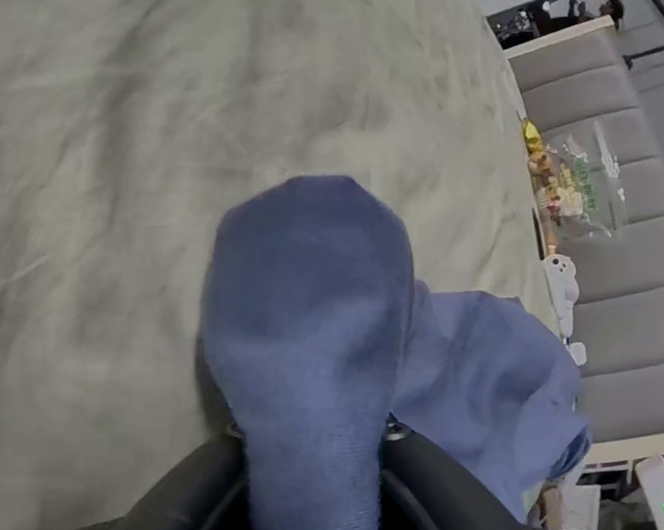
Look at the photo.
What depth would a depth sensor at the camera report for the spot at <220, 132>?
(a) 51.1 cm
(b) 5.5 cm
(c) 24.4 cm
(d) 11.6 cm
d
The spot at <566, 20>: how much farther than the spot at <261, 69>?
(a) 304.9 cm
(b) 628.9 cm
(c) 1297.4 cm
a
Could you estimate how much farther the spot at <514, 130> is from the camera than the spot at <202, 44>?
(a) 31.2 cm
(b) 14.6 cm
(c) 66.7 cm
c
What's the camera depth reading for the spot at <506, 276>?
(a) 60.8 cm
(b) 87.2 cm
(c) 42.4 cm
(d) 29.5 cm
c
